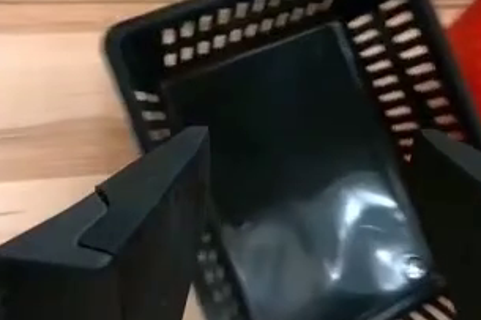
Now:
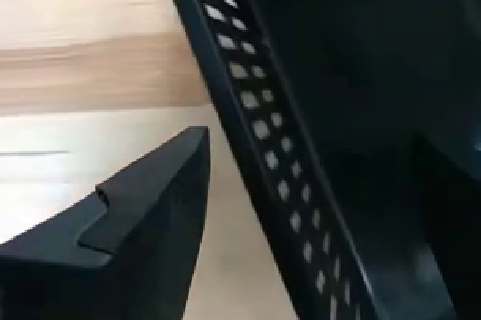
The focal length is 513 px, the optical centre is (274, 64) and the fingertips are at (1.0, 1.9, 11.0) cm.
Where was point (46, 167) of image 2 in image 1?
out of view
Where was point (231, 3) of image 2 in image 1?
[155, 100]
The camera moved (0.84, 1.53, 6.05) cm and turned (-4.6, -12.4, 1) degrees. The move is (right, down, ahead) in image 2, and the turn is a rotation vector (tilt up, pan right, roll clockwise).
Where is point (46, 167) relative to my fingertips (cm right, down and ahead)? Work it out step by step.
Same point in image 1: out of view, so can't triangulate
Depth ~ 15.4 cm
Right of the camera = (x - centre x) * depth / focal length = (46 - 274) * 15.4 / 513 = -6.8 cm
Down from the camera = (y - centre y) * depth / focal length = (167 - 64) * 15.4 / 513 = 3.1 cm
Offset = (right, down, depth) - fingertips = (-6.8, 3.1, 15.4) - (1.0, 1.9, 11.0) = (-7.8, 1.2, 4.4) cm
Between the fingers? no
